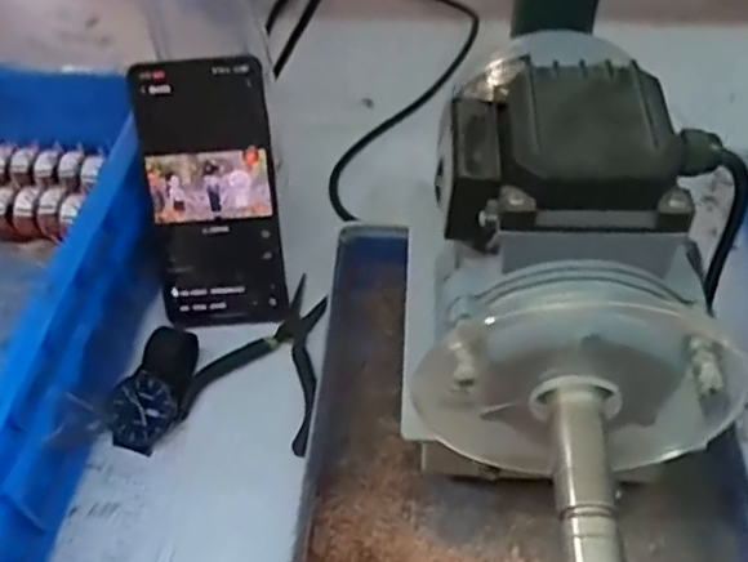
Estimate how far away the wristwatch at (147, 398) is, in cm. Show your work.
Opposite edges: (172, 327), (129, 449)
Physical size parallel to the image plane ~ 7.6 cm
Apparent size = sqrt((172 - 129)**2 + (449 - 327)**2) = 129 px
Focal length ~ 770 px
Distance = focal length * physical size / apparent size = 770 * 7.6 / 129 = 45.4 cm
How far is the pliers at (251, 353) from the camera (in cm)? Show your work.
Opposite edges: (305, 274), (180, 419)
Physical size parallel to the image plane ~ 11.7 cm
Apparent size = sqrt((305 - 180)**2 + (419 - 274)**2) = 191 px
Distance = focal length * physical size / apparent size = 770 * 11.7 / 191 = 47.2 cm
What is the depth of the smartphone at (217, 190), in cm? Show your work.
Opposite edges: (189, 59), (232, 325)
Physical size parallel to the image plane ~ 16.2 cm
Apparent size = sqrt((232 - 189)**2 + (325 - 59)**2) = 269 px
Distance = focal length * physical size / apparent size = 770 * 16.2 / 269 = 46.4 cm
